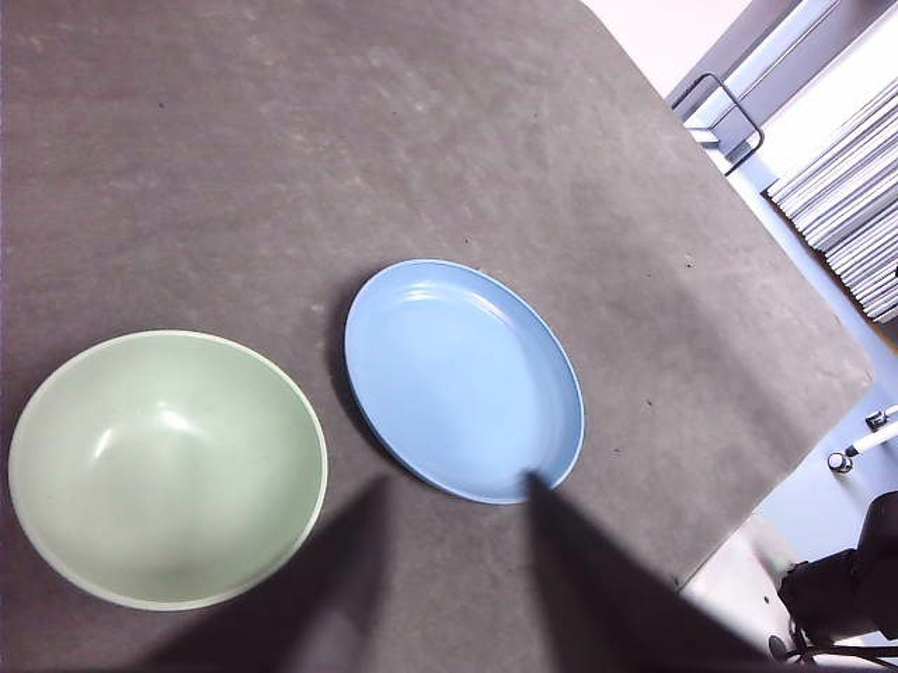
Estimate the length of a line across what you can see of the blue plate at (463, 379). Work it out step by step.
True size ≈ 17.9 cm
Edges: (387, 268), (524, 473)
Size in the image = √((524 − 387)² + (473 − 268)²) = 247 px
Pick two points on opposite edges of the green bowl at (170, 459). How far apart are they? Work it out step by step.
True size ≈ 13.5 cm
Edges: (167, 331), (167, 609)
Size in the image = 609 − 331 = 278 px
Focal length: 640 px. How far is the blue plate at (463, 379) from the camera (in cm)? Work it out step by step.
Distance = focal length × true size / size in the image = 640 × 17.9 / 247 = 46.4 cm
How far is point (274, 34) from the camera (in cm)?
59.9
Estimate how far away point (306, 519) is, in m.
0.317
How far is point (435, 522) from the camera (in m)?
0.406
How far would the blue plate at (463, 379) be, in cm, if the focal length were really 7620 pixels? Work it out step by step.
Distance = focal length × true size / size in the image = 7620 × 17.9 / 247 = 552.2 cm
